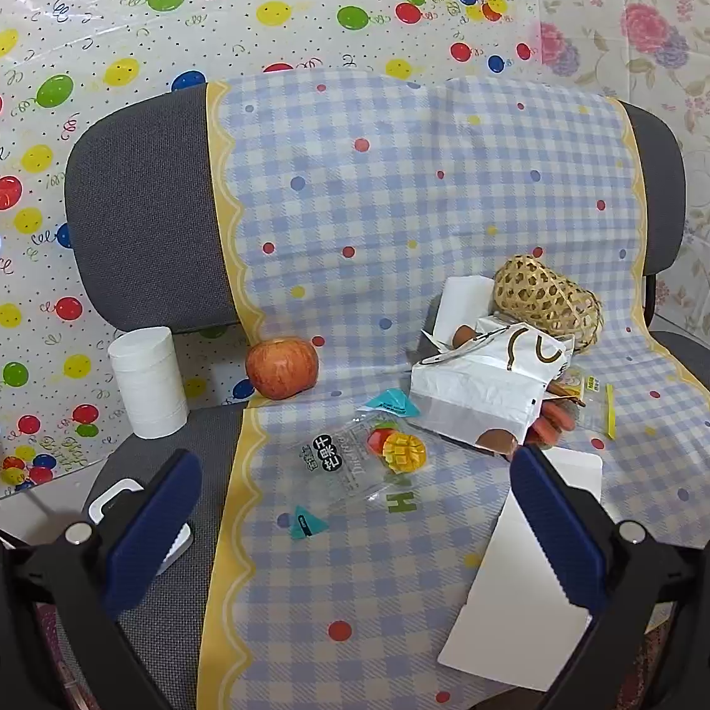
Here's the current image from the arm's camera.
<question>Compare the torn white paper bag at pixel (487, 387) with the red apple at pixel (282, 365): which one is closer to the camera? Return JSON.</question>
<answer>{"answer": "torn white paper bag"}</answer>
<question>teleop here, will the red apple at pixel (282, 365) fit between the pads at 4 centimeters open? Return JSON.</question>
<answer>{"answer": false}</answer>
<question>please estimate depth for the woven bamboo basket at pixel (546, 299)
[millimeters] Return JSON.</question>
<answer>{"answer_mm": 382}</answer>
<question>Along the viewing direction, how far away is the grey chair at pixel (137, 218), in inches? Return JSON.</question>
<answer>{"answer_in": 13.6}</answer>
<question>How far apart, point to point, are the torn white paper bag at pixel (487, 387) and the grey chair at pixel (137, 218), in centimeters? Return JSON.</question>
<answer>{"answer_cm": 38.3}</answer>
